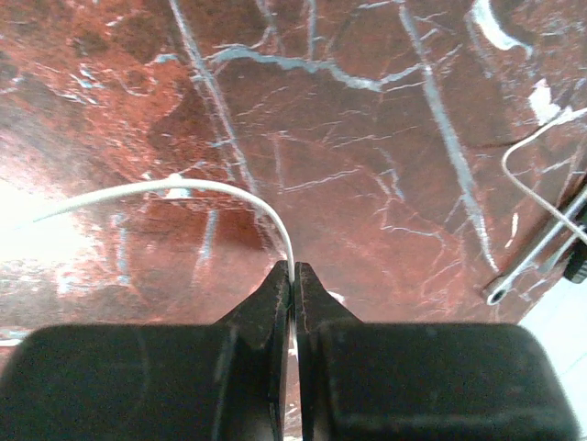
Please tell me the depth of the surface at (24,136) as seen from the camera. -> About 9.5 cm from the camera.
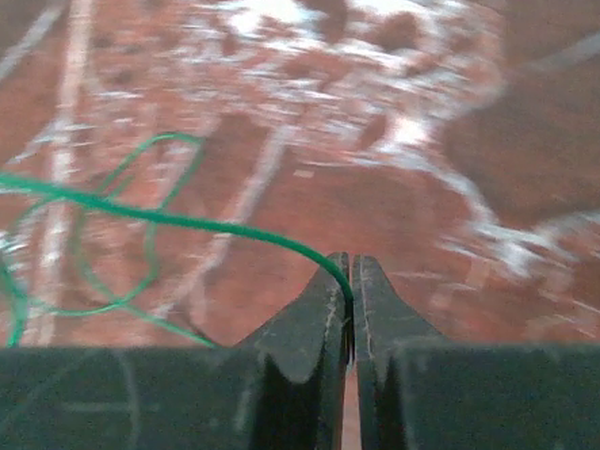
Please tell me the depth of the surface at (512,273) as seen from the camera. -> About 19.1 cm from the camera.
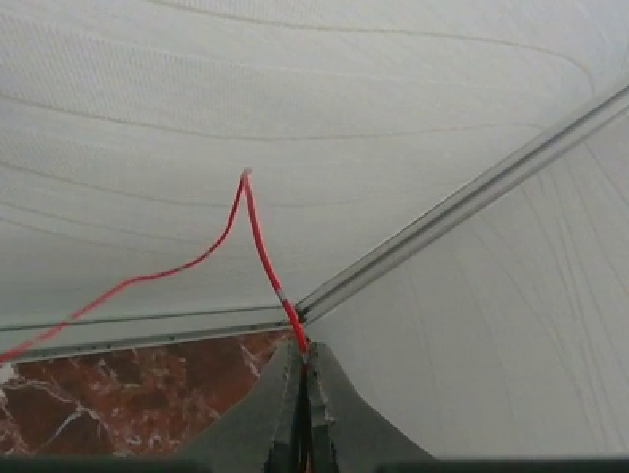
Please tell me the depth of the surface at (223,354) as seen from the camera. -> About 71.7 cm from the camera.
